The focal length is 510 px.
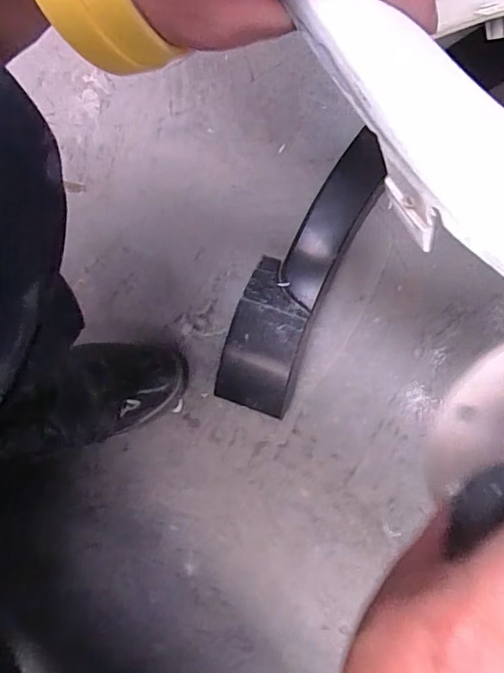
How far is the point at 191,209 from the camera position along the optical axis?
0.563m

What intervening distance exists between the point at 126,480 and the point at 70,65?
0.498 metres

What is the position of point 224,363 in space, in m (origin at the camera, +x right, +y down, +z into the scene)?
(-0.025, 0.023, 0.499)

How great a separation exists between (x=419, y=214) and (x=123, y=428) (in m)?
0.437

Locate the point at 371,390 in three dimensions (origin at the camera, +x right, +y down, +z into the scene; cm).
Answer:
(11.9, 5.1, 50.3)

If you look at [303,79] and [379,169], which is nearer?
[379,169]

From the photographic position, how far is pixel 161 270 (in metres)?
0.569

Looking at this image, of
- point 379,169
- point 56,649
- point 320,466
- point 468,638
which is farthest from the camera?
point 56,649

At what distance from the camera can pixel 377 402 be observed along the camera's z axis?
50.1 cm

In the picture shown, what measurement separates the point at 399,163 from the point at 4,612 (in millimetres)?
615

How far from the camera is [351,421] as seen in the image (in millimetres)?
505

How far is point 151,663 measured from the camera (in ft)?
1.805

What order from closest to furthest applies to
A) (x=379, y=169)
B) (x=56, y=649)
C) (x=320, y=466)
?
(x=379, y=169)
(x=320, y=466)
(x=56, y=649)

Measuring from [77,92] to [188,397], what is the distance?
1.306ft

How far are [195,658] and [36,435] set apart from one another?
262 millimetres

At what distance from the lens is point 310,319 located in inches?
18.55

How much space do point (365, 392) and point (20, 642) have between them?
0.434m

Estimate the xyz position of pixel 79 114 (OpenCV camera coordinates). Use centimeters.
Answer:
(-20.4, -26.6, 60.2)

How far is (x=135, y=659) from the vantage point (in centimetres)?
55.5

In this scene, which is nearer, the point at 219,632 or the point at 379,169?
the point at 379,169

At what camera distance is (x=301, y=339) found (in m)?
0.471

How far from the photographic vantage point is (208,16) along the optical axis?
16.8 cm

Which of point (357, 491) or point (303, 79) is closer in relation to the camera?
point (357, 491)
